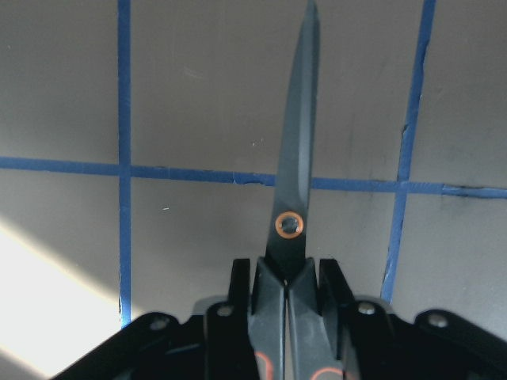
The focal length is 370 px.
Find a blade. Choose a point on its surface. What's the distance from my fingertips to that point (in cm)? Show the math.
Where the fingertips would meet: at (286, 278), depth ≈ 15.9 cm
Blade: at (286, 247), depth ≈ 13.9 cm
Ahead = object depth - fingertip depth = 13.9 - 15.9 = -2.0 cm
Right of the fingertips ≈ -0.1 cm
Down from the fingertips ≈ -1.7 cm
Straight-line distance = √(ahead² + right² + down²) = √((-2.0)² + (-0.1)² + (-1.7)²) = 2.6 cm
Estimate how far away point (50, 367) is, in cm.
34.9
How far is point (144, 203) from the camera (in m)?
0.319
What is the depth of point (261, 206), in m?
0.323
